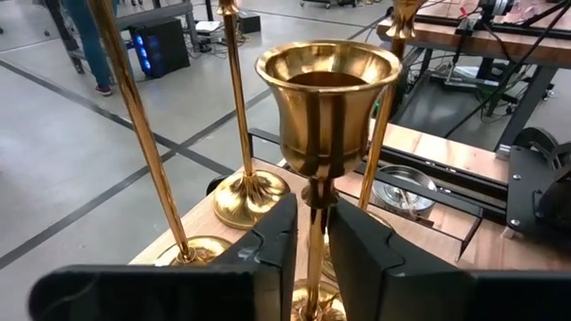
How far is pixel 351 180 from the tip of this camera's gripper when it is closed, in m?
0.41

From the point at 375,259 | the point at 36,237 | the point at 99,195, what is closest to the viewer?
the point at 375,259

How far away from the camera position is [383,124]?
14.7cm

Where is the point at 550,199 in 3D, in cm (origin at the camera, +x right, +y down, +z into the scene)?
(36.3, 4.9, 39.4)

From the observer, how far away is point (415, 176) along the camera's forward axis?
1.191 feet

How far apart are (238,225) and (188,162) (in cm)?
160.4

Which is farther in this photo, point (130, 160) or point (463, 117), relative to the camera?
point (463, 117)

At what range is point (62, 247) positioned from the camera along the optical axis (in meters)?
1.27

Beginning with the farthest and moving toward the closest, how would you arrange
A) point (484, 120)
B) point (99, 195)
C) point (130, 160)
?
point (484, 120), point (130, 160), point (99, 195)

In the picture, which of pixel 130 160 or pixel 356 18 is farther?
pixel 356 18

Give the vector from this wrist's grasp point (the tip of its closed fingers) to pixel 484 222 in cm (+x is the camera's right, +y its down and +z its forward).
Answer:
(28.2, 6.8, 31.4)

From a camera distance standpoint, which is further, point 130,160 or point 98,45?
point 98,45

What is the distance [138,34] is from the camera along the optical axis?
8.145 feet

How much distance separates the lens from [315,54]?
3.83 inches

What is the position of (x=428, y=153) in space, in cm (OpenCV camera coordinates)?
(26.2, -1.8, 53.4)

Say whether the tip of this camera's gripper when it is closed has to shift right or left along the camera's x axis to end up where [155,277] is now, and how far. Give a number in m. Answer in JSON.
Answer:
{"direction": "left", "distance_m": 0.026}

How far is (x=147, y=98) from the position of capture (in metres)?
2.43

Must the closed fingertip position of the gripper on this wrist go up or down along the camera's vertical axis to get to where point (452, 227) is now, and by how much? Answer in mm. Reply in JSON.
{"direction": "down", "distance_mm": 74}

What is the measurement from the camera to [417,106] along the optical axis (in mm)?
2276

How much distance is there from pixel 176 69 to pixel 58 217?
6.349ft

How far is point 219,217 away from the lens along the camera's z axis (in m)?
0.23

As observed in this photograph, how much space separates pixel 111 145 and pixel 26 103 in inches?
45.59

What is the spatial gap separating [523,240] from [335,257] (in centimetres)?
44.3

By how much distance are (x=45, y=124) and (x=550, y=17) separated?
3.03 metres

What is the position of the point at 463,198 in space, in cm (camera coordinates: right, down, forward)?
(26.6, 5.3, 43.3)

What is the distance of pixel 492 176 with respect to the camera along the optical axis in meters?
0.48

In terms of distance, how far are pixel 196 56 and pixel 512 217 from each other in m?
3.33
